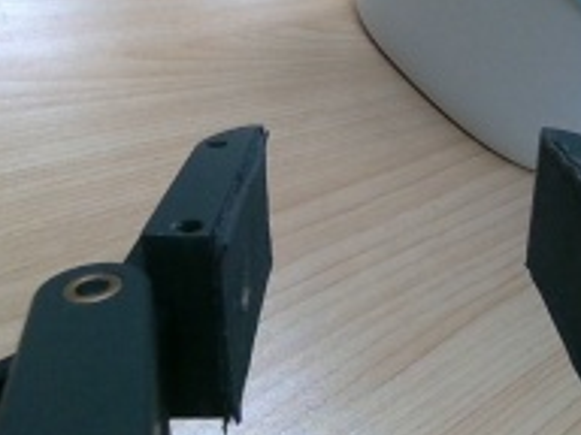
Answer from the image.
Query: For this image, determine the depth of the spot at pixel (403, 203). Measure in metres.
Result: 0.270m or so.
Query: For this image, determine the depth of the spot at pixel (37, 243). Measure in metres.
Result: 0.222m or so.
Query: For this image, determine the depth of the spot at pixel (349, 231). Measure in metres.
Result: 0.253m or so.
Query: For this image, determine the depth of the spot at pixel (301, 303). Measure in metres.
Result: 0.228m or so.
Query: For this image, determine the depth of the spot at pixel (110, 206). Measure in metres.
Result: 0.237m or so.
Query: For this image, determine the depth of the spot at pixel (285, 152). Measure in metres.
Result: 0.274m or so.
